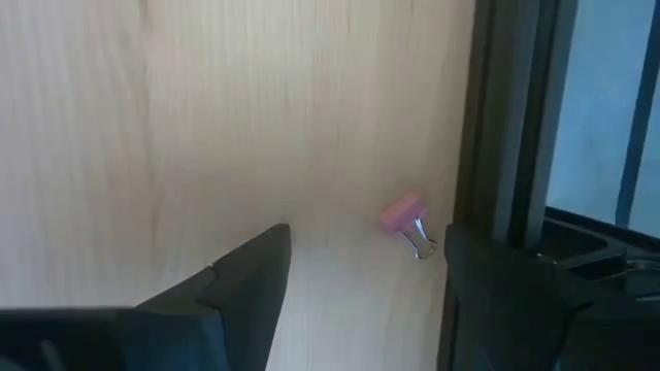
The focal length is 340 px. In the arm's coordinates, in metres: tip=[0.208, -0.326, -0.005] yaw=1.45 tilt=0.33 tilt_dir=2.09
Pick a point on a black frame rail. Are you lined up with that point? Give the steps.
Black frame rail: at (495, 124)
Going straight down, the gripper lands at: (359, 239)
Offset right in the picture ≈ 0.040 m
Offset up in the picture ≈ 0.038 m
Picture right, in the arm's axes = (cos(yaw), sin(yaw)) = (cos(1.45), sin(1.45)) = (0.121, 0.993)
Picture up, in the arm's axes = (-sin(yaw), cos(yaw)) = (-0.993, 0.121)
Move = offset right × picture right + offset up × picture up = 0.040 × (0.121, 0.993) + 0.038 × (-0.993, 0.121) = (-0.033, 0.044) m
Target = tip + move = (0.208, -0.326) + (-0.033, 0.044) = (0.175, -0.282) m
Length of the move = √((-0.033)² + 0.044²) = 0.055 m
Lined up (within 0.02 m)? 0.055 ≥ 0.02, so no
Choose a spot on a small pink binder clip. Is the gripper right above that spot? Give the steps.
Small pink binder clip: at (404, 218)
Going straight down, the gripper lands at: (359, 239)
Offset right in the picture ≈ 0.014 m
Offset up in the picture ≈ 0.007 m
Picture right, in the arm's axes = (cos(yaw), sin(yaw)) = (cos(1.45), sin(1.45)) = (0.121, 0.993)
Picture up, in the arm's axes = (-sin(yaw), cos(yaw)) = (-0.993, 0.121)
Move = offset right × picture right + offset up × picture up = 0.014 × (0.121, 0.993) + 0.007 × (-0.993, 0.121) = (-0.005, 0.015) m
Target = tip + move = (0.208, -0.326) + (-0.005, 0.015) = (0.203, -0.311) m
Length of the move = √((-0.005)² + 0.015²) = 0.016 m
Lined up (within 0.02 m)? 0.016 < 0.02, so yes
